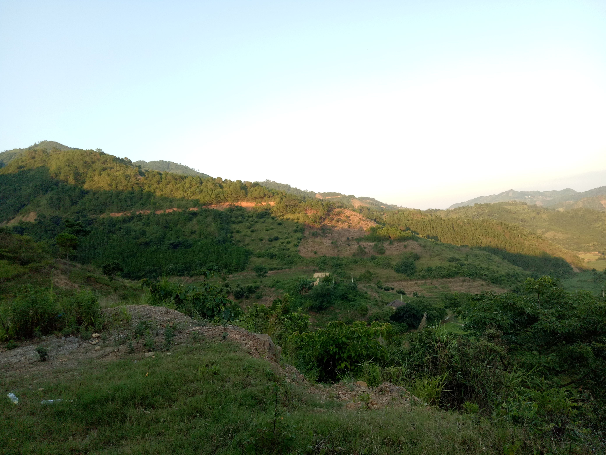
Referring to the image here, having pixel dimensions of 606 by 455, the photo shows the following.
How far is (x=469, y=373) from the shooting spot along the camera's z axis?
383cm

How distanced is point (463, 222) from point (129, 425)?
2752 inches

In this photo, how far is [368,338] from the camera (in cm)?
522

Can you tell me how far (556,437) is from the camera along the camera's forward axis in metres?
2.45

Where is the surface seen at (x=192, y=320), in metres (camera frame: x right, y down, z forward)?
(-1.80, 1.51, 5.36)

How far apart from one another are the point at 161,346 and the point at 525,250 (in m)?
64.4

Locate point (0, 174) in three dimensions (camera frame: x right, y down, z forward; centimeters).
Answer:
(-5522, -966, 5997)

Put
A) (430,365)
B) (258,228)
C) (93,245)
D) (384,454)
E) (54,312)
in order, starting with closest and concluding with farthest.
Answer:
1. (384,454)
2. (430,365)
3. (54,312)
4. (93,245)
5. (258,228)

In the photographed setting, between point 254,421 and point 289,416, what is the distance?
1.51 feet

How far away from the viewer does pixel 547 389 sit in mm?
4141

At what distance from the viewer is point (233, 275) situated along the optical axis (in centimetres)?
3834

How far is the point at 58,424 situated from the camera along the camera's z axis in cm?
258

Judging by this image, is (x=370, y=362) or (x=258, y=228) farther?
(x=258, y=228)

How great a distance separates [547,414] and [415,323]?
22558 millimetres

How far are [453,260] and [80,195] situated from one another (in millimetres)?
56793

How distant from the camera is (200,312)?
20.2 ft

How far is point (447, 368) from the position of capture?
4031 mm

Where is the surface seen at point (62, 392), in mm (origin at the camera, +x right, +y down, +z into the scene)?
(-2223, 1524, 3035)

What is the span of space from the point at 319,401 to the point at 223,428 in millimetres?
1195

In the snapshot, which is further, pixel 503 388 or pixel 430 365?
pixel 430 365

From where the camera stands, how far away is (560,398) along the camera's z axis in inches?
106

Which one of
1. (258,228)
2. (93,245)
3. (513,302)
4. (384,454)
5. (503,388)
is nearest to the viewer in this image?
(384,454)

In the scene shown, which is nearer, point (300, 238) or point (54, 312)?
point (54, 312)
